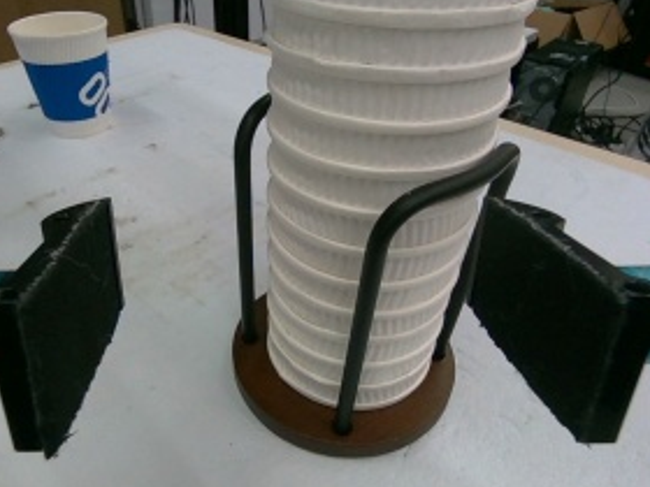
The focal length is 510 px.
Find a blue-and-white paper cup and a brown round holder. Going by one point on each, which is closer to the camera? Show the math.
Blue-and-white paper cup: pixel (59, 38), depth ≈ 39.9 cm
Brown round holder: pixel (391, 425), depth ≈ 21.1 cm
Comparison: 21.1 < 39.9
Closer to the camera: brown round holder
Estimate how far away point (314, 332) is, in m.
0.195
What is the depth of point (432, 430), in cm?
22.1
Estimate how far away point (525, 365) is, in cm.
9.0
